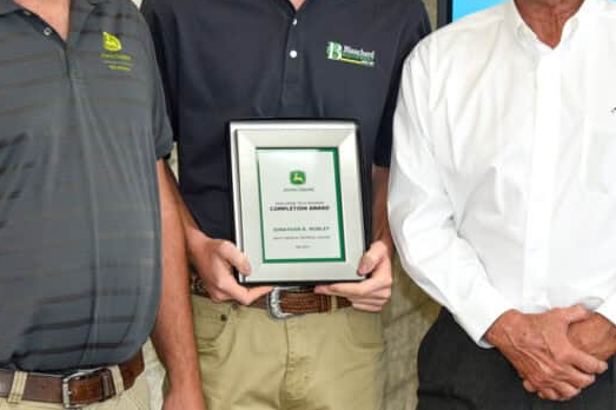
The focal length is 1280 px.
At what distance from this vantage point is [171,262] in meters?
2.12

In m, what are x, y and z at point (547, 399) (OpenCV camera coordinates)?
(0.39, 0.32, 2.12)

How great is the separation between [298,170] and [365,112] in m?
0.22

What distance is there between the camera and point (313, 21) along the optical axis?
7.48ft

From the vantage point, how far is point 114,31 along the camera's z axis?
6.37ft

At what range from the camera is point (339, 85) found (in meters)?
2.28

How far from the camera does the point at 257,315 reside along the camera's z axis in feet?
7.43

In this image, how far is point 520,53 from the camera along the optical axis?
2.18m

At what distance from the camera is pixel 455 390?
2.19m

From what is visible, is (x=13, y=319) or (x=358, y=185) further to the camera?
(x=358, y=185)

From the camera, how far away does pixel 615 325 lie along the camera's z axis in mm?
2048

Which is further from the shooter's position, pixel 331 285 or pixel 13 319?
pixel 331 285

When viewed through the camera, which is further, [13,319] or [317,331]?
[317,331]

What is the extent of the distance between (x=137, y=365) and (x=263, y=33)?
25.8 inches

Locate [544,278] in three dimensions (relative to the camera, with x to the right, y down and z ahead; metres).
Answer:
(0.39, 0.12, 2.11)

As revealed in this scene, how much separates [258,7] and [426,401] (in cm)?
76

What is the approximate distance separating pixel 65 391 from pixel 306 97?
2.38 ft

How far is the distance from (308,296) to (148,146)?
0.47m

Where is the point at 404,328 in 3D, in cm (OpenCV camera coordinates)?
(30, 38, 396)

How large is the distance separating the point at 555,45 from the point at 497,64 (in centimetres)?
10

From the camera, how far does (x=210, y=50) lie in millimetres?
2286
